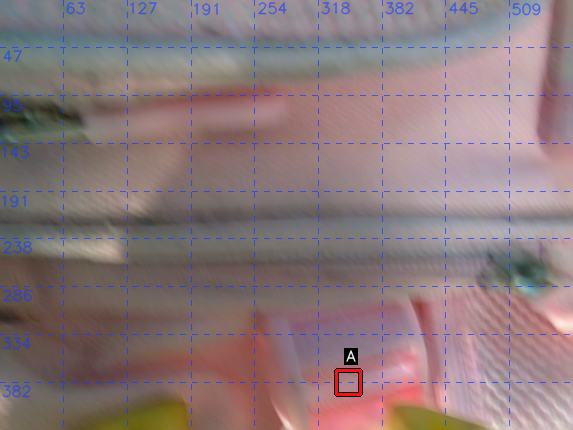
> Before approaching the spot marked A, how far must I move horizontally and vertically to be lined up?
Right: 11mm; up: 15mm
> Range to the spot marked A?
84mm
